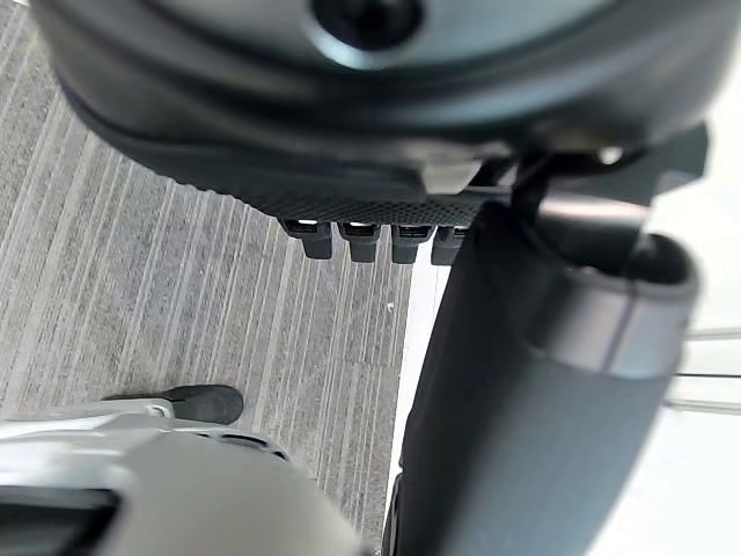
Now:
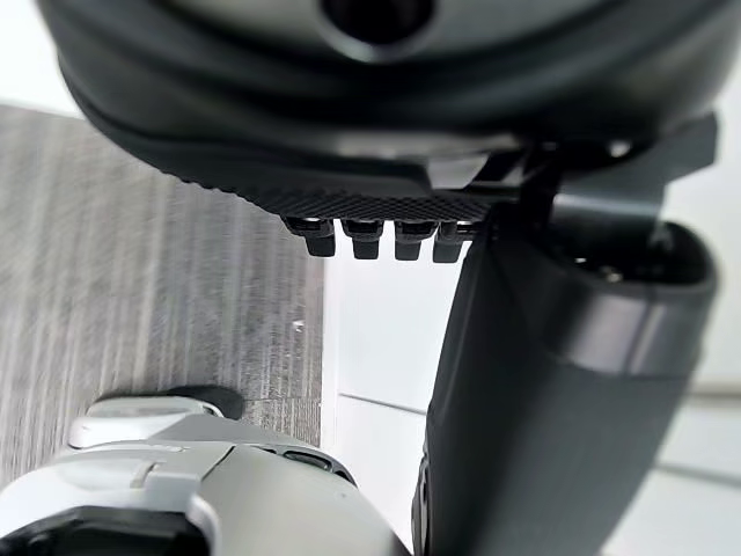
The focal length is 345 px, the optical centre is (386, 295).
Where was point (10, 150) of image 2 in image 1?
hidden
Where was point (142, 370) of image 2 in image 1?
[280, 321]
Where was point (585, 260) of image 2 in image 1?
on the gripper
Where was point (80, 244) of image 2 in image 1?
[243, 210]
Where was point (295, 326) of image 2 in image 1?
[390, 305]
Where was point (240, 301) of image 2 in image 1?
[353, 278]
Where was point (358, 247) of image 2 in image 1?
on the gripper
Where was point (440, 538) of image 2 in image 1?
on the gripper
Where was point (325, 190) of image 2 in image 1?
on the gripper
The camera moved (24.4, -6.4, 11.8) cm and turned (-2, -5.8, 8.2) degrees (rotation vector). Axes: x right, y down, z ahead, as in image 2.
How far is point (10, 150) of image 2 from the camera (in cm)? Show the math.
In image 1: hidden, so can't triangulate
Depth ≈ 49.3 cm
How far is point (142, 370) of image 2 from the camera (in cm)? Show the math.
In image 1: (280, 321)
Lens distortion: small
Corrected for the turn = (280, 321) rotated by (2, 5.8, -8.2) degrees = (321, 320)
Parallax in x = 321 - 142 = 179 px
Pixels from centre = 321 - 386 = -65 px
Depth = (focal length × move right - pixels from centre × move ahead) / parallax = (345 × 24.4 - (-65) × 11.8) / 179 = (8418 - (-767)) / 179 = 9185 / 179 = 51.3 cm
